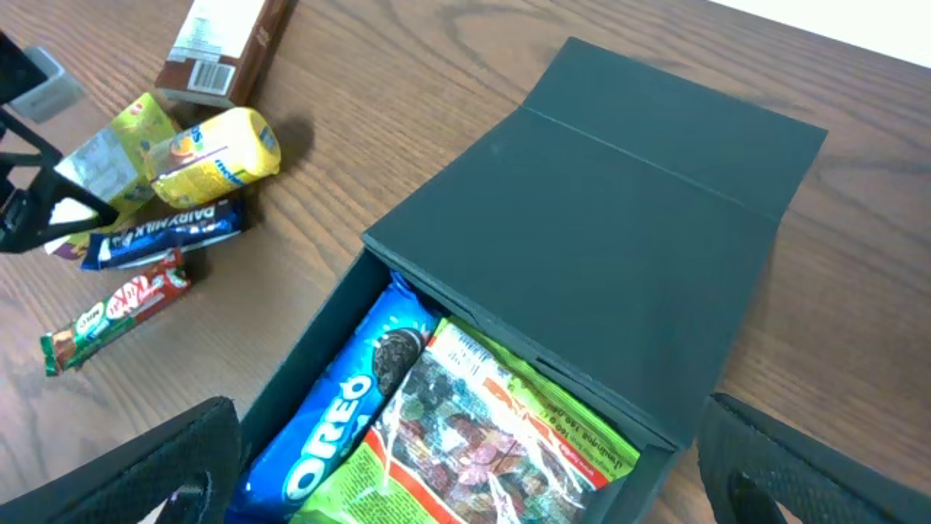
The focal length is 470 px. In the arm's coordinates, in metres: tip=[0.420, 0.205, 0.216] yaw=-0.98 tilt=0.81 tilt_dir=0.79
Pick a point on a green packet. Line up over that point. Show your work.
Green packet: pixel (480, 435)
Spot straight below the gripper: (531, 435)
Error right in the image ≈ -0.029 m
Error up in the image ≈ -0.001 m
Image right, in the arm's axes = (cos(yaw), sin(yaw)) = (cos(-0.98), sin(-0.98)) = (0.557, -0.830)
Image up, in the arm's axes = (-sin(yaw), cos(yaw)) = (0.830, 0.557)
Move = error right × image right + error up × image up = -0.029 × (0.557, -0.830) + (-0.001) × (0.830, 0.557) = (-0.017, 0.024) m
Goal = tip + move = (0.420, 0.205) + (-0.017, 0.024) = (0.403, 0.229) m
Distance to move = √((-0.017)² + 0.024²) = 0.029 m
Already lined up (within 0.02 m)? 0.029 ≥ 0.02, so no
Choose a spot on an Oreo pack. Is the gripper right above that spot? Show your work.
Oreo pack: pixel (328, 422)
Spot straight below the gripper: (531, 435)
Error right in the image ≈ -0.120 m
Error up in the image ≈ 0.006 m
Image right, in the arm's axes = (cos(yaw), sin(yaw)) = (cos(-0.98), sin(-0.98)) = (0.557, -0.830)
Image up, in the arm's axes = (-sin(yaw), cos(yaw)) = (0.830, 0.557)
Move = error right × image right + error up × image up = -0.120 × (0.557, -0.830) + 0.006 × (0.830, 0.557) = (-0.062, 0.103) m
Goal = tip + move = (0.420, 0.205) + (-0.062, 0.103) = (0.358, 0.308) m
Distance to move = √((-0.062)² + 0.103²) = 0.120 m
Lined up (within 0.02 m)? 0.120 ≥ 0.02, so no
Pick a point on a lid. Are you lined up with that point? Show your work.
Lid: pixel (611, 189)
Spot straight below the gripper: (531, 435)
Error right in the image ≈ 0.061 m
Error up in the image ≈ 0.154 m
Image right, in the arm's axes = (cos(yaw), sin(yaw)) = (cos(-0.98), sin(-0.98)) = (0.557, -0.830)
Image up, in the arm's axes = (-sin(yaw), cos(yaw)) = (0.830, 0.557)
Move = error right × image right + error up × image up = 0.061 × (0.557, -0.830) + 0.154 × (0.830, 0.557) = (0.162, 0.035) m
Goal = tip + move = (0.420, 0.205) + (0.162, 0.035) = (0.582, 0.240) m
Distance to move = √(0.162² + 0.035²) = 0.166 m
Lined up (within 0.02 m)? 0.166 ≥ 0.02, so no
